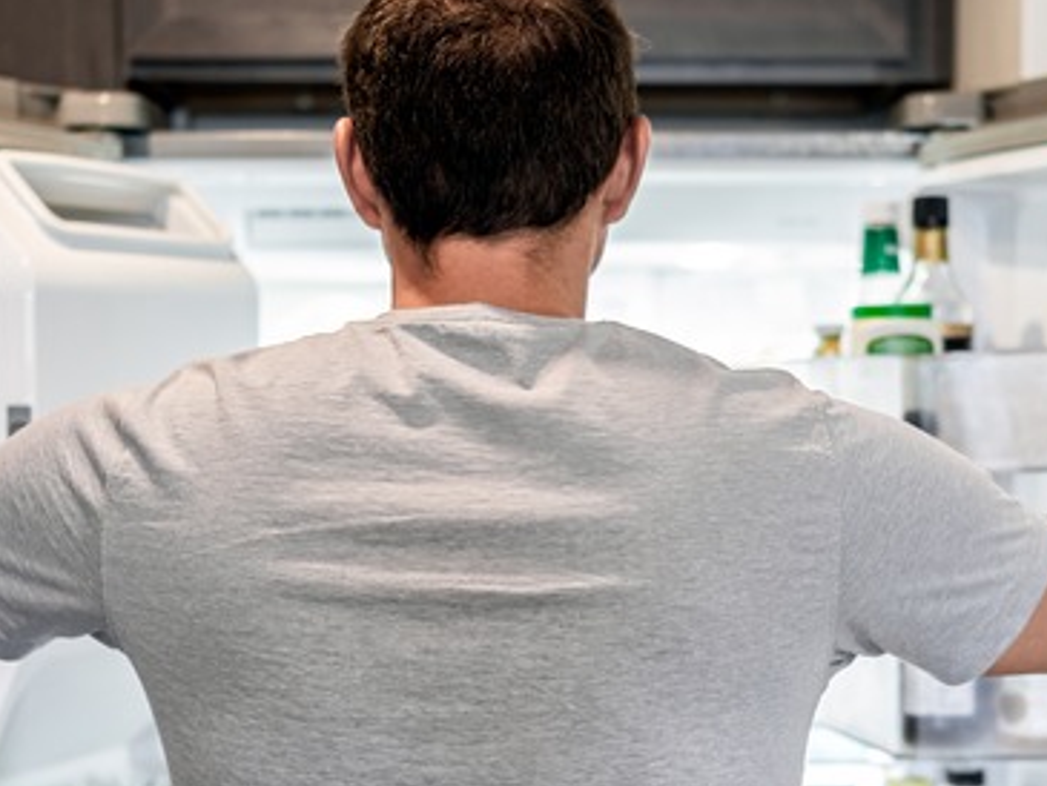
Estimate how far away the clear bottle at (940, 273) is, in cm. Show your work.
Edge pixels: (916, 196), (950, 352)
Real size ≈ 13.5 cm
Apparent size = sqrt((950 - 916)^2 + (352 - 196)^2) = 160 px
Focal length ≈ 2190 px
Distance = focal length * real size / apparent size = 2190 * 13.5 / 160 = 184.8 cm
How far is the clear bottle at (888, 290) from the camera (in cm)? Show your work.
Edge pixels: (892, 221), (892, 358)
Real size ≈ 11.4 cm
Apparent size = 358 - 221 = 137 px
Distance = focal length * real size / apparent size = 2190 * 11.4 / 137 = 182.2 cm
